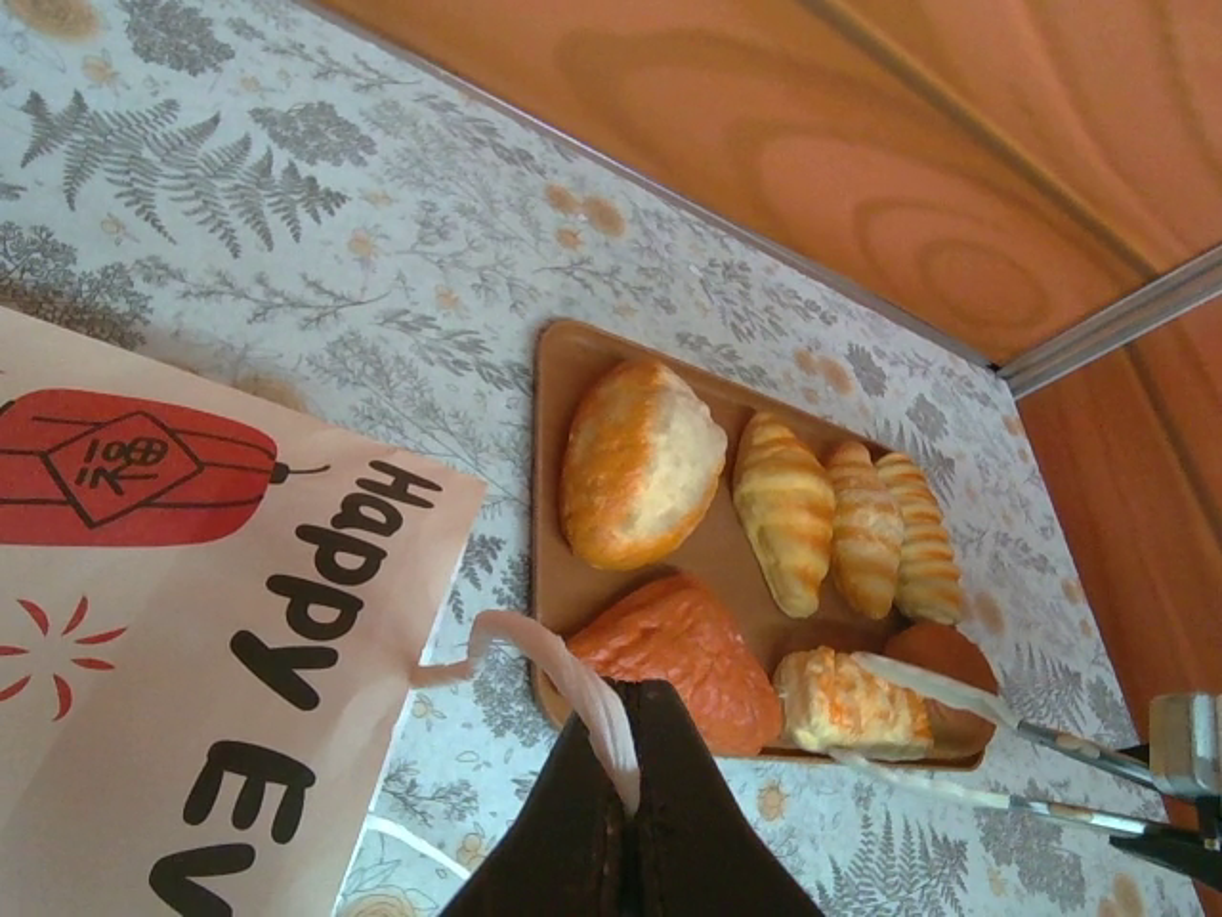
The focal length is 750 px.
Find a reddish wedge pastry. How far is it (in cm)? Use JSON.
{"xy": [678, 660], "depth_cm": 37.7}
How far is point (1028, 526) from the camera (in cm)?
77.7
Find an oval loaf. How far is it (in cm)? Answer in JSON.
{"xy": [638, 469], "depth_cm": 40.8}
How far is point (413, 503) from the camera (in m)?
0.171
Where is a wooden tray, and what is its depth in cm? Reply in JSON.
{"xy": [550, 440], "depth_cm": 44.7}
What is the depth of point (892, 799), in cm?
48.6
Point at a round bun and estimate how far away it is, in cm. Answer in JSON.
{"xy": [936, 654], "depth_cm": 51.5}
